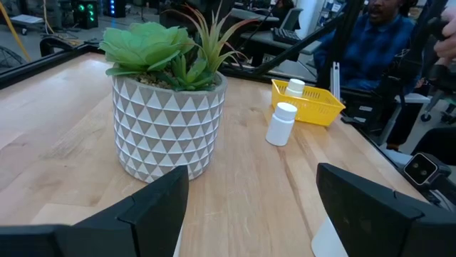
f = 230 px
<question>Is the basket at column 318, row 106 still farther away than 20 inches along the line the tool tip is pointing? Yes or no?</question>
<answer>no</answer>
<question>The bottle at column 282, row 121: how far in front of the fingers, along the direction the hand points? [inches]</question>
<answer>11.1 inches forward.</answer>
<question>Do we move right or left to line up with the bottle at column 282, row 121?</question>
<answer>My answer: right.</answer>
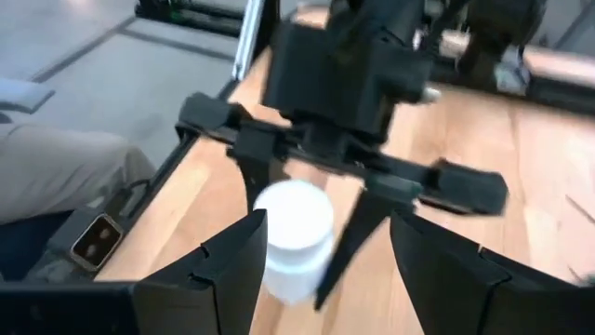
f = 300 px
<question>Is the white cap at column 296, row 204 still farther away than 2 inches along the line the tool tip is pointing? Yes or no?</question>
<answer>no</answer>
<question>Do we move right or left to line up with the white cap at column 296, row 204?</question>
<answer>My answer: left.</answer>
